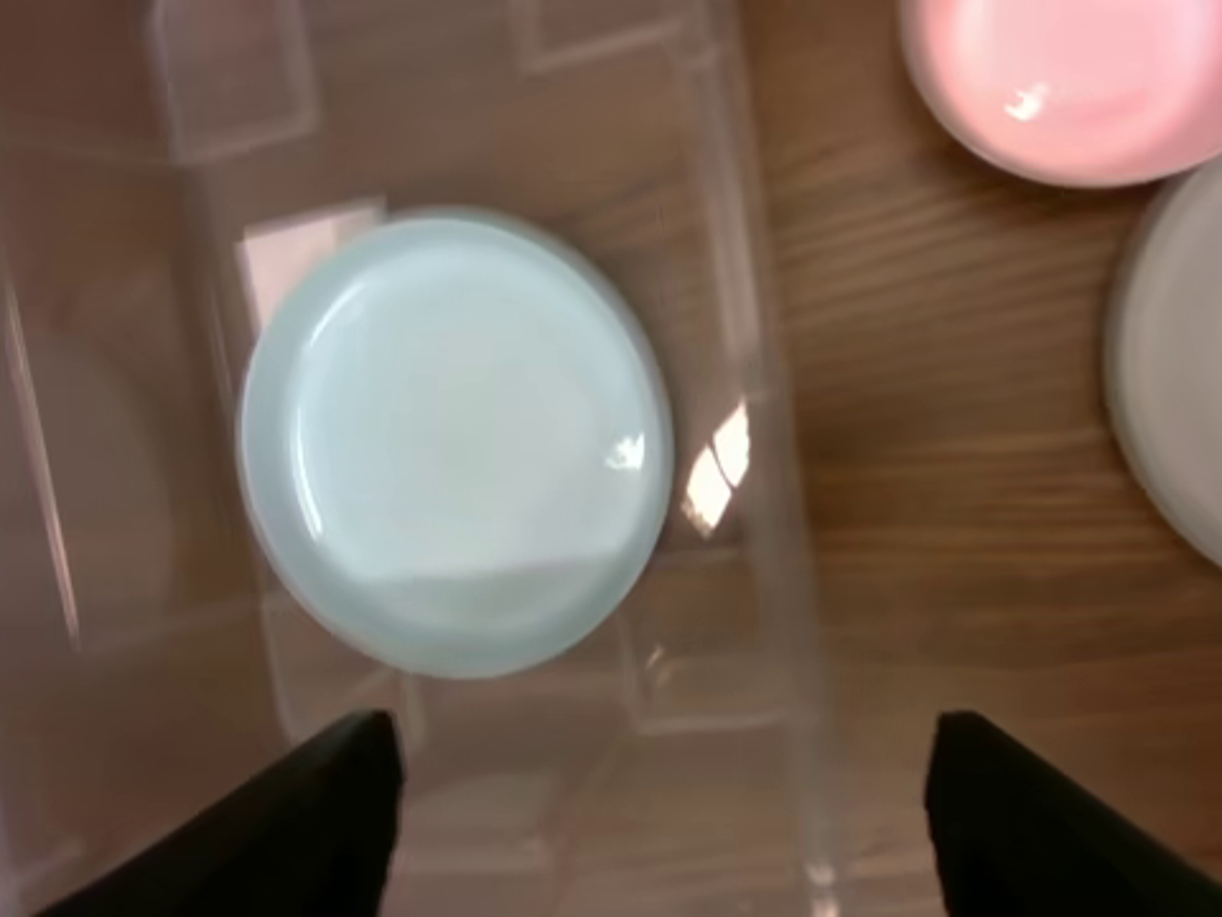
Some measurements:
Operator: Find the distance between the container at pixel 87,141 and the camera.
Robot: It's 34.2 cm away.
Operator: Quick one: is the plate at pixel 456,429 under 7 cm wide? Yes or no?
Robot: no
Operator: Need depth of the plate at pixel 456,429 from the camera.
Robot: It's roughly 34.1 cm from the lens.
